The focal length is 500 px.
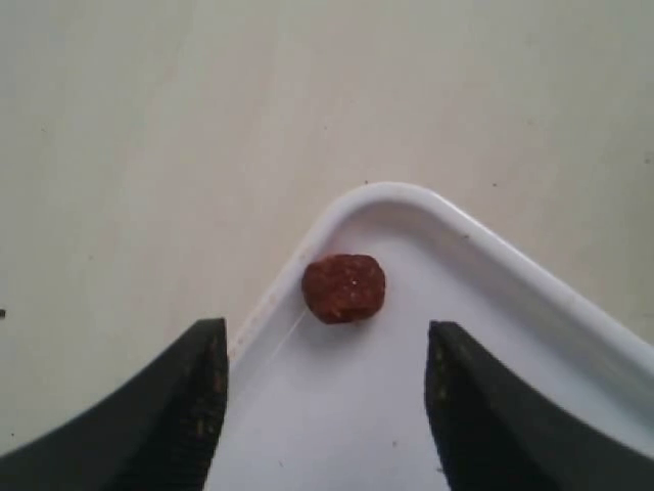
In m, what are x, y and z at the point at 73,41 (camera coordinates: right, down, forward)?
(-0.112, -0.081, 0.226)

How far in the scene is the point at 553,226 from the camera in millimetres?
156

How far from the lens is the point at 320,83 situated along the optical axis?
0.603 ft

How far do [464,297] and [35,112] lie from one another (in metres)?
0.21

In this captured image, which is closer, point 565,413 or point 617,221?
point 565,413

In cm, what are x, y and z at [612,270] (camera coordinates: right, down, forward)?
(8.5, 1.4, 15.0)

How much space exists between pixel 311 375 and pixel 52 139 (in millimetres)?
158

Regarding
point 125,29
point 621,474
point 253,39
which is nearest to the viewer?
point 621,474

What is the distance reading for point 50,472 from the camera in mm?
60

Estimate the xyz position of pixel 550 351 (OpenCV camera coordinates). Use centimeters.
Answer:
(6.9, 3.9, 15.6)

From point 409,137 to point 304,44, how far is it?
0.176 ft

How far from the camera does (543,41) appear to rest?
0.16 meters

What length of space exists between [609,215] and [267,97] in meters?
0.12

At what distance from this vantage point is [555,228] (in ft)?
0.51

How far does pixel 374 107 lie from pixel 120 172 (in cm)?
11.4

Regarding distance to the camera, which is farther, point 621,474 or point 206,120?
point 206,120

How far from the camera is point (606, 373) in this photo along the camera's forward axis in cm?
15.1

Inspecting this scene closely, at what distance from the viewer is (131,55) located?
8.45 inches

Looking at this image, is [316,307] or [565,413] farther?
[316,307]

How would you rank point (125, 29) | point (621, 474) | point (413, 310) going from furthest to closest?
point (125, 29) > point (413, 310) > point (621, 474)

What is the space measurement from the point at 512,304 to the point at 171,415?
0.12 meters

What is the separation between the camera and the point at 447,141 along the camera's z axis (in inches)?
6.59

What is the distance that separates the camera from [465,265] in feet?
0.54
